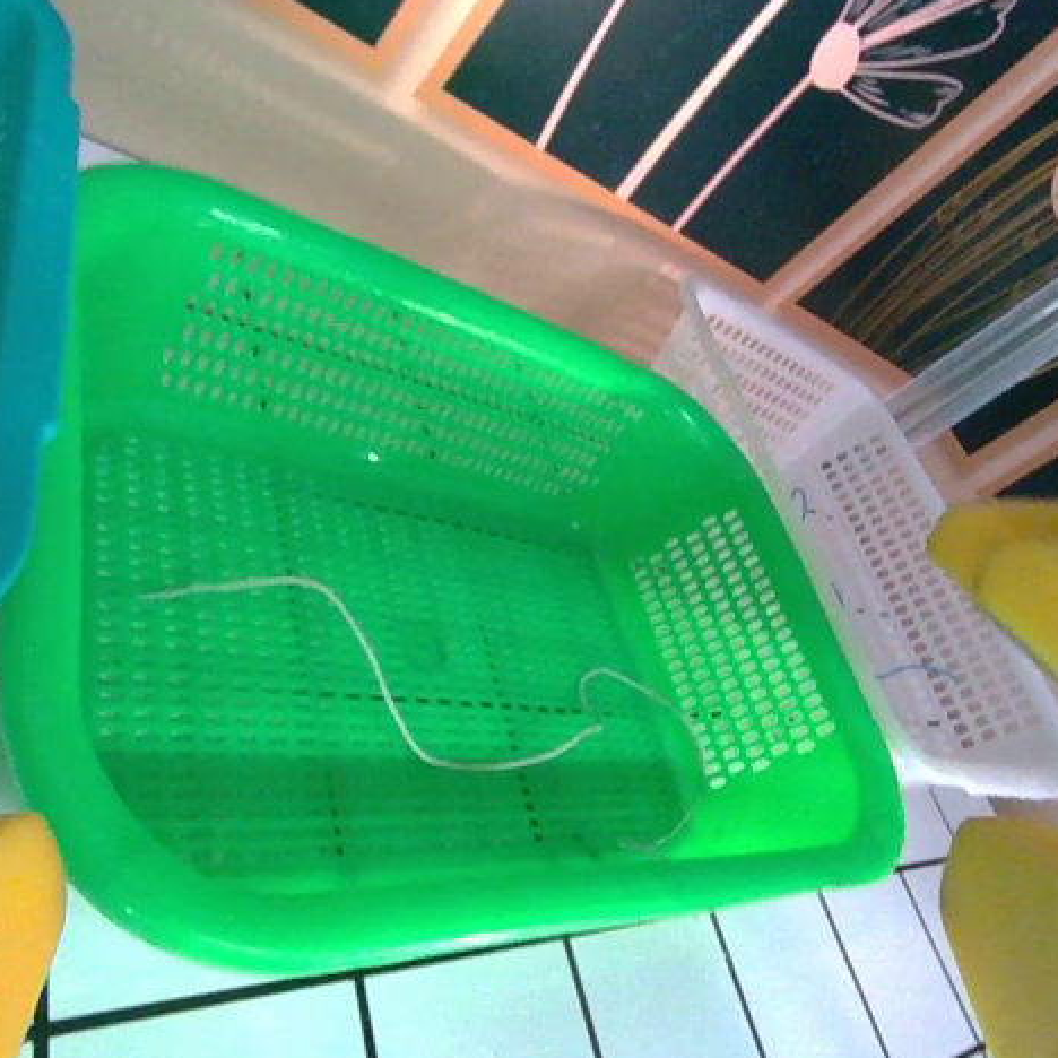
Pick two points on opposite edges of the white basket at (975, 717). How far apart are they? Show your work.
Real size ~ 35.5 cm
Edge pixels: (714, 291), (1018, 796)
Size in pixels = sqrt((1018 - 714)**2 + (796 - 291)**2) = 589 px
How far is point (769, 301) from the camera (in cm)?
68.6
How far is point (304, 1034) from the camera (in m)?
0.277
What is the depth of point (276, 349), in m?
0.367
